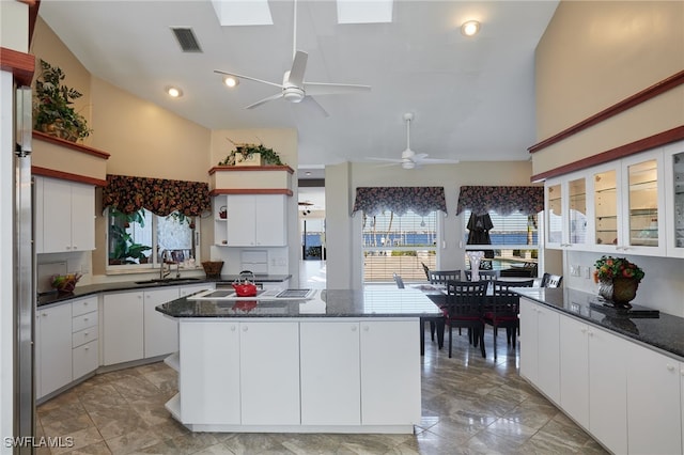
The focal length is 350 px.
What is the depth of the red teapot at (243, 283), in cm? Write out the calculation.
Edges: (245, 270), (245, 297)
Physical size ≈ 23.5 cm
Apparent size = 297 - 270 = 27 px
Depth = focal length × physical size / apparent size = 350 × 23.5 / 27 = 304.6 cm
